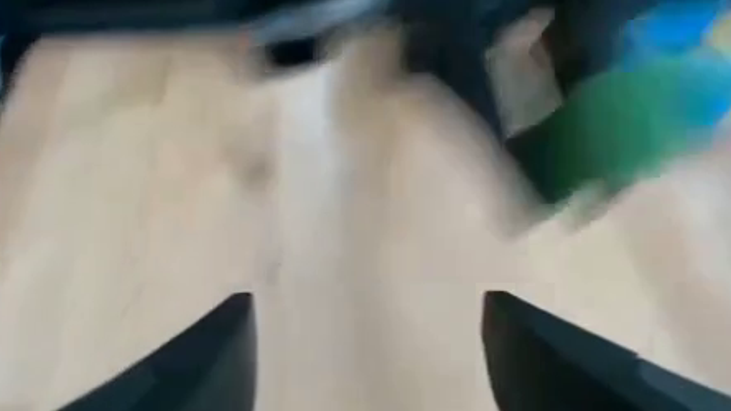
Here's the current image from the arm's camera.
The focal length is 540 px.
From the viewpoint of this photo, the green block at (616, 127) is 14.8 centimeters away.
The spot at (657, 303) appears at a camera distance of 35.3 centimeters.
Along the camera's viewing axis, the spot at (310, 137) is 42.9 centimeters out.
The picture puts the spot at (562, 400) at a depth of 7.9 centimeters.
